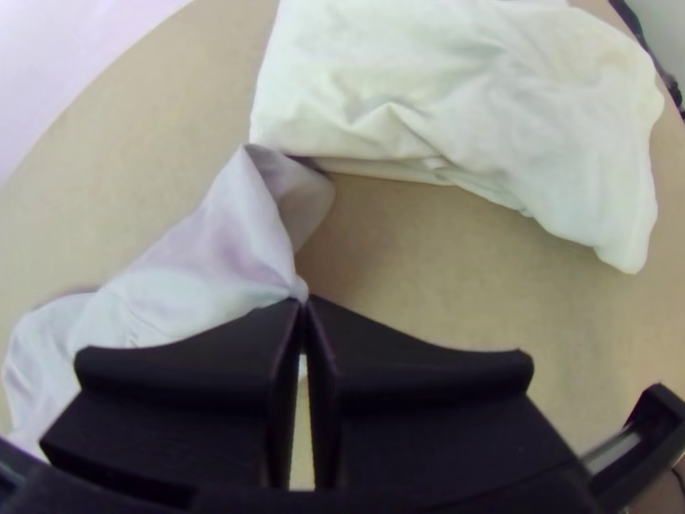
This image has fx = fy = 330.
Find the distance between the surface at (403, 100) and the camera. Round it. 17 centimetres
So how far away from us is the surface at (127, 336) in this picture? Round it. 23 centimetres
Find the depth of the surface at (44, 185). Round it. 26 centimetres
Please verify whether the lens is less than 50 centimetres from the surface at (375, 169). yes
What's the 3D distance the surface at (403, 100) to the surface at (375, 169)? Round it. 5 centimetres
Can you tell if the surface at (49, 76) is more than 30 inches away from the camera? no
